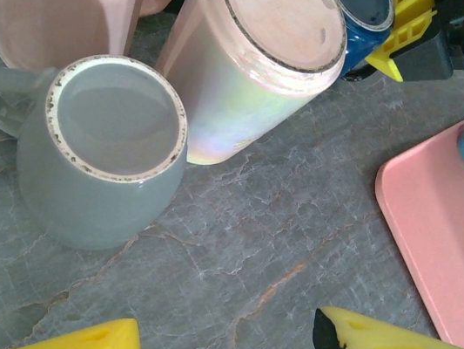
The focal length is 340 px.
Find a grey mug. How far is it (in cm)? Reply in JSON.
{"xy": [112, 154], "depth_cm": 12.4}
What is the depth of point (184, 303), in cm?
22.6
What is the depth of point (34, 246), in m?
0.20
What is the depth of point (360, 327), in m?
0.07
